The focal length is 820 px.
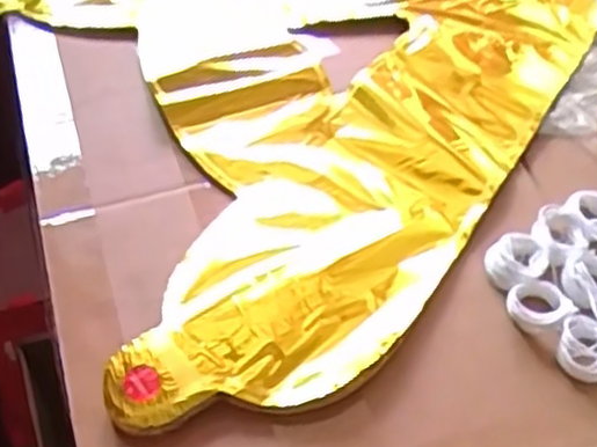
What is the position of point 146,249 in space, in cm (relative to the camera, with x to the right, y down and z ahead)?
(-7.5, 1.3, 40.4)

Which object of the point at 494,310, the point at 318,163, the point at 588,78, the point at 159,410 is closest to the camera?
the point at 159,410

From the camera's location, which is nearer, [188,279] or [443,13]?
[188,279]

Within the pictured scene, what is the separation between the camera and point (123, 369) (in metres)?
0.344

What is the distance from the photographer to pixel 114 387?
0.339 meters

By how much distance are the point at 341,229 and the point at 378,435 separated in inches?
4.34

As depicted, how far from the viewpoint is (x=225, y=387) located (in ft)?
1.124

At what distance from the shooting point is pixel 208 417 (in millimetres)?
341

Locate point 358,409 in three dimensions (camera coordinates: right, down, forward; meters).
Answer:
(0.026, 0.079, 0.346)

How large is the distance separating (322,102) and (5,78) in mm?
319

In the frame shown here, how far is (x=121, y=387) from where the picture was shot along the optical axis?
0.338m

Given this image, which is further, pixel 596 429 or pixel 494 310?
pixel 494 310

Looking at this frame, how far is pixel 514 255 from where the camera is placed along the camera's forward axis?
38.8cm

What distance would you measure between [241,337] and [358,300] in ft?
0.185

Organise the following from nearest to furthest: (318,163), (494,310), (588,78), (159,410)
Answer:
(159,410) → (494,310) → (318,163) → (588,78)

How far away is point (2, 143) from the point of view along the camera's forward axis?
838 mm

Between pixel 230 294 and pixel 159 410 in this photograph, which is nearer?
pixel 159 410

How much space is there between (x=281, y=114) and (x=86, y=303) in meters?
0.159

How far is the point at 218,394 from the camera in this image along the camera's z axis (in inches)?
13.42

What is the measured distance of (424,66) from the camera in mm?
496

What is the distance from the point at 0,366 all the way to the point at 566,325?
745 millimetres

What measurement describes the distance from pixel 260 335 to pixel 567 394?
0.136m

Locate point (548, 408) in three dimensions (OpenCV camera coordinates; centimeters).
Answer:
(10.7, 7.9, 34.8)
